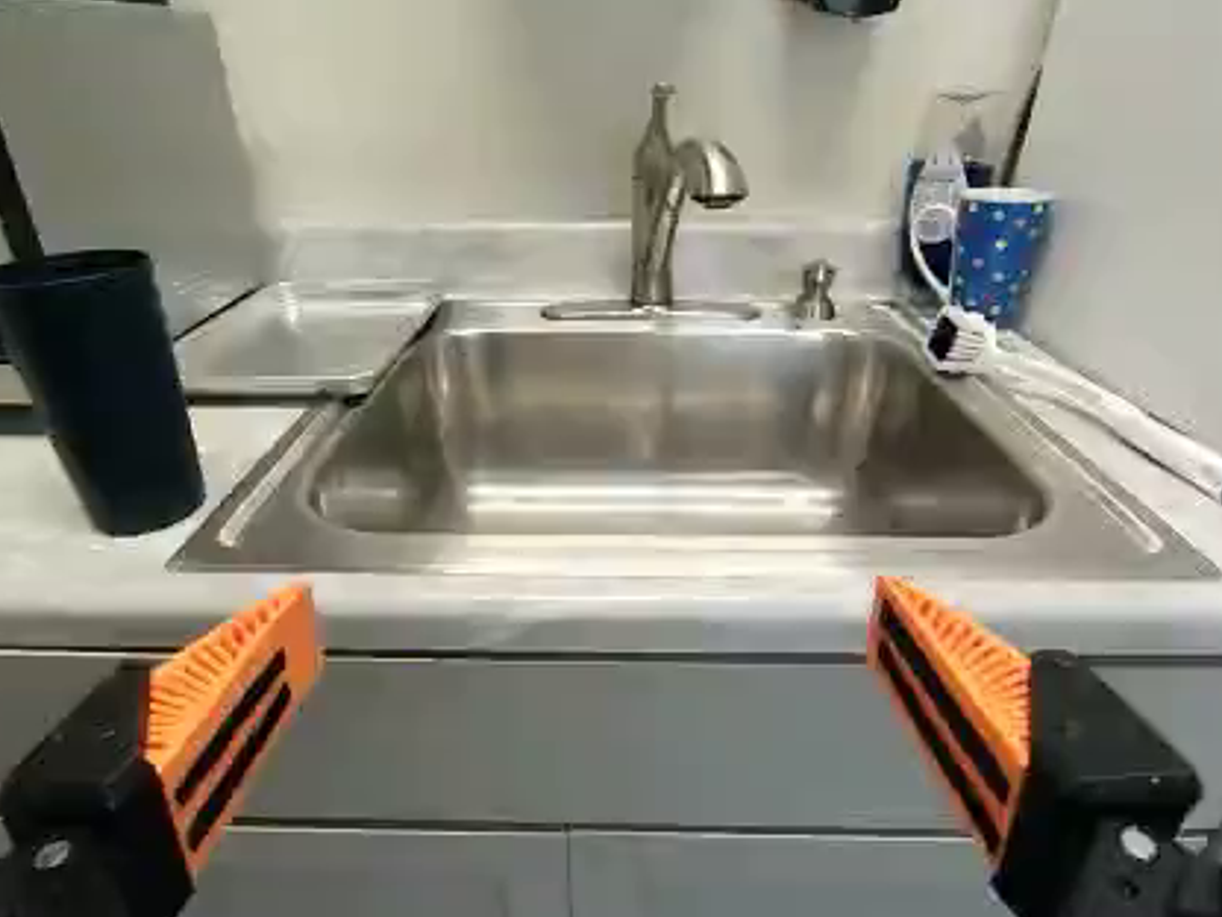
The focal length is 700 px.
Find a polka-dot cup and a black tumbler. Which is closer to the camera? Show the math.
Polka-dot cup: pixel (1000, 257), depth ≈ 73.1 cm
Black tumbler: pixel (101, 389), depth ≈ 40.8 cm
Comparison: 40.8 < 73.1
Answer: black tumbler
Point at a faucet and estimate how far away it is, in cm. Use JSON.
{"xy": [656, 207], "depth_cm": 76.8}
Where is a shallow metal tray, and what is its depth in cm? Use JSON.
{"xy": [304, 339], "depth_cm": 78.8}
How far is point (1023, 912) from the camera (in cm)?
11.7
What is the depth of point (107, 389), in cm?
40.9
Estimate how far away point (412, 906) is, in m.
0.554
